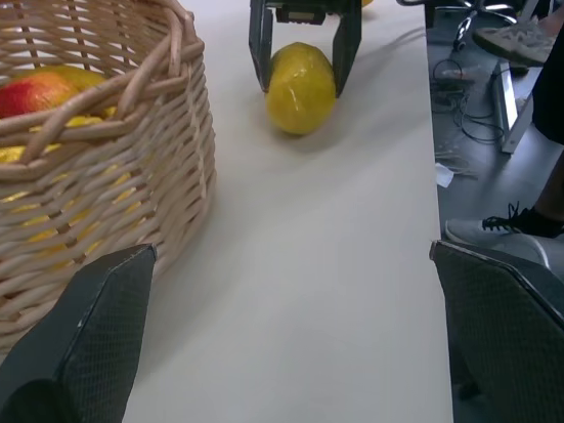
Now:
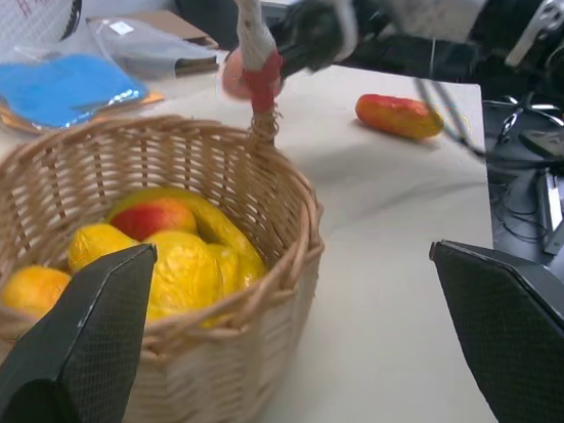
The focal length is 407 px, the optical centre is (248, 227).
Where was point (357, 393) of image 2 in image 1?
[276, 251]
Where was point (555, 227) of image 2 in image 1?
[511, 126]
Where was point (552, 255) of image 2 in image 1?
[509, 154]
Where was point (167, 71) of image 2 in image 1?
out of view
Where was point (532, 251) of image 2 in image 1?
[491, 153]
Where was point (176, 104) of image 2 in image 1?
hidden
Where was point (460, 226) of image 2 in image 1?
[394, 88]
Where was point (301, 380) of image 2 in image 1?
[213, 246]
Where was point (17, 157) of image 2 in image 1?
out of view
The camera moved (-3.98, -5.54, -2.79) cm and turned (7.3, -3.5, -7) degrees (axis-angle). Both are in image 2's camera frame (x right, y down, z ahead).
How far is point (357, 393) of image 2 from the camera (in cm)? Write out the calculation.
In image 1: (276, 251)
Lens distortion: small
Corrected for the turn = (276, 251) rotated by (-7.3, 3.5, 7) degrees = (295, 309)
Shift in y = 309 - 393 = -84 px
Pixels from centre = 309 - 227 = 82 px
Depth = (focal length * move down - pixels from centre * move ahead) / shift = (407 * (-5.54) - 82 * (-2.79)) / (-84) = (-2254.78 - (-228.78)) / (-84) = -2026 / (-84) = 24.1 cm
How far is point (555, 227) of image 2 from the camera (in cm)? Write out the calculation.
In image 1: (511, 126)
Lens distortion: too large to triangulate
Depth ≈ 130.4 cm
